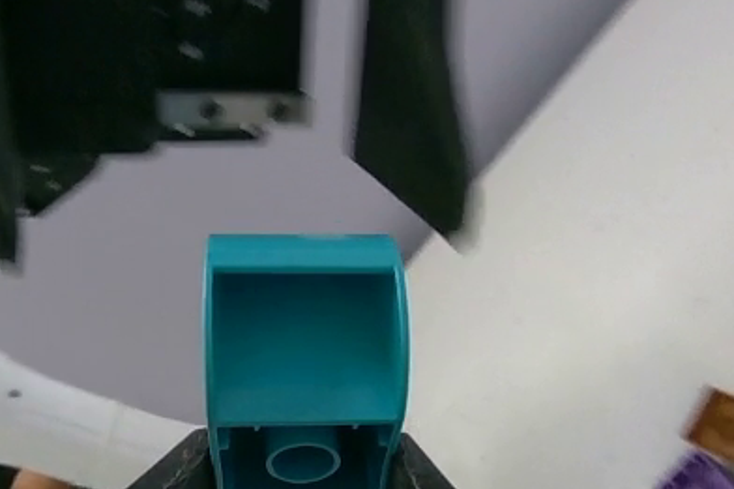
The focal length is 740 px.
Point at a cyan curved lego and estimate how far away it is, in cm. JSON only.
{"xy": [308, 319], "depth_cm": 12.5}
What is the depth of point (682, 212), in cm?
45.5
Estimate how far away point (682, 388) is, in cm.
40.6
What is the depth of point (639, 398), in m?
0.430
